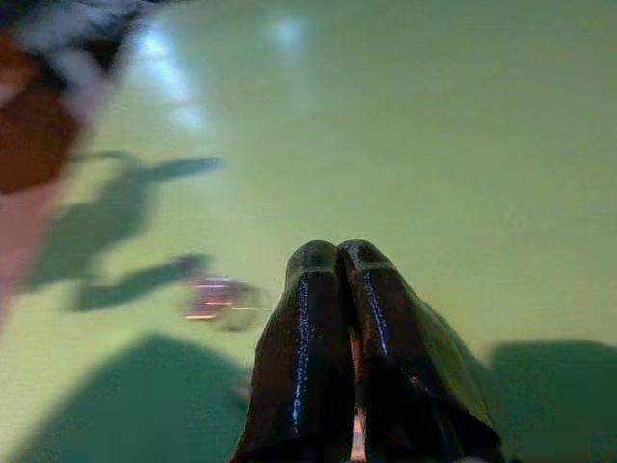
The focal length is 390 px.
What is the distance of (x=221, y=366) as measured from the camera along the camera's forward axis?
0.153 meters

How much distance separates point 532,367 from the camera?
12.3 cm

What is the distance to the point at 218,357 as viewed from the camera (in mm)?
156

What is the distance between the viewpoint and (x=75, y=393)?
0.552ft

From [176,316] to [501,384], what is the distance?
131 mm

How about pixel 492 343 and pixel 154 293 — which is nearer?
pixel 492 343

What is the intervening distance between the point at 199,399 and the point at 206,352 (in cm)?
1.8

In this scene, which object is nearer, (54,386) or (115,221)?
(54,386)

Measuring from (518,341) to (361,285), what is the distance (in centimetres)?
8.3

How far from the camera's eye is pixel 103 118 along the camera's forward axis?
34.2 cm

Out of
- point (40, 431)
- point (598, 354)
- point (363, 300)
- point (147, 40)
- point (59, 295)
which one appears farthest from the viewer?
point (147, 40)

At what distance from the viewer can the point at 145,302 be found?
0.187 metres

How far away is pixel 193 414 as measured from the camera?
0.471ft

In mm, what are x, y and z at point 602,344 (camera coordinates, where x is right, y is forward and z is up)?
(91, 121, -37)

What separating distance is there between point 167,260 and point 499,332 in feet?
0.504

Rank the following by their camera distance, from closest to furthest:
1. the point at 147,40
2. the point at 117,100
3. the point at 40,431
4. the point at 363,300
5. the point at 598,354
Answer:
the point at 363,300, the point at 598,354, the point at 40,431, the point at 117,100, the point at 147,40

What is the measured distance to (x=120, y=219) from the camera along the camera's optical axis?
237mm

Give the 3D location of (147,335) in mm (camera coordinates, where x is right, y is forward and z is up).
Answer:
(-73, 175, -49)

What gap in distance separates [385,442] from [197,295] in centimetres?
13.0

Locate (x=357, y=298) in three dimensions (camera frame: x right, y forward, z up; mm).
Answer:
(9, 75, -14)

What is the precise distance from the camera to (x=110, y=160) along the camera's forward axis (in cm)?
28.6

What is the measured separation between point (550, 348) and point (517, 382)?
16mm

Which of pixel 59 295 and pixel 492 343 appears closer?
pixel 492 343
